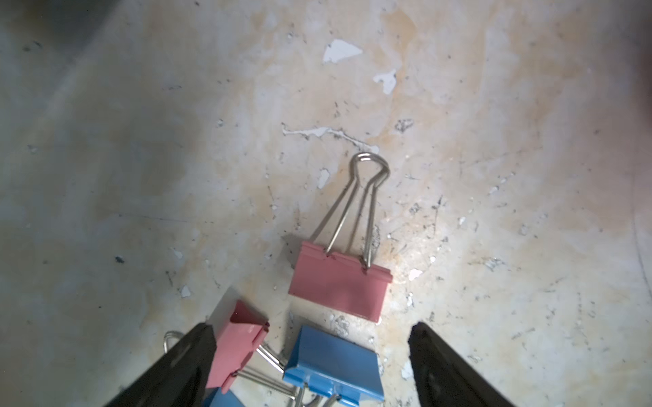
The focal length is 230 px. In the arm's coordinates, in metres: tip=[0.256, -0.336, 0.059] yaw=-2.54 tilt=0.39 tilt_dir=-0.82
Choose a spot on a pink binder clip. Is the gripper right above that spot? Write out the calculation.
Pink binder clip: pixel (338, 282)
Spot straight below the gripper: (319, 299)
Offset right in the image ≈ 0.010 m
Offset up in the image ≈ 0.009 m
Image right, in the arm's axes = (cos(yaw), sin(yaw)) = (cos(-2.54), sin(-2.54)) = (-0.824, -0.566)
Image up, in the arm's axes = (-sin(yaw), cos(yaw)) = (0.566, -0.824)
Move = offset right × image right + offset up × image up = 0.010 × (-0.824, -0.566) + 0.009 × (0.566, -0.824) = (-0.003, -0.013) m
New position = tip + move = (0.256, -0.336) + (-0.003, -0.013) = (0.253, -0.349) m
Length of the move = √((-0.003)² + (-0.013)²) = 0.013 m
Lined up (within 0.02 m)? 0.013 < 0.02, so yes
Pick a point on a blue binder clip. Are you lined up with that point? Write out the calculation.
Blue binder clip: pixel (329, 365)
Spot straight below the gripper: (319, 299)
Offset right in the image ≈ 0.005 m
Offset up in the image ≈ -0.036 m
Image right, in the arm's axes = (cos(yaw), sin(yaw)) = (cos(-2.54), sin(-2.54)) = (-0.824, -0.566)
Image up, in the arm's axes = (-sin(yaw), cos(yaw)) = (0.566, -0.824)
Move = offset right × image right + offset up × image up = 0.005 × (-0.824, -0.566) + (-0.036) × (0.566, -0.824) = (-0.024, 0.027) m
New position = tip + move = (0.256, -0.336) + (-0.024, 0.027) = (0.232, -0.309) m
Length of the move = √((-0.024)² + 0.027²) = 0.036 m
Lined up (within 0.02 m)? 0.036 ≥ 0.02, so no
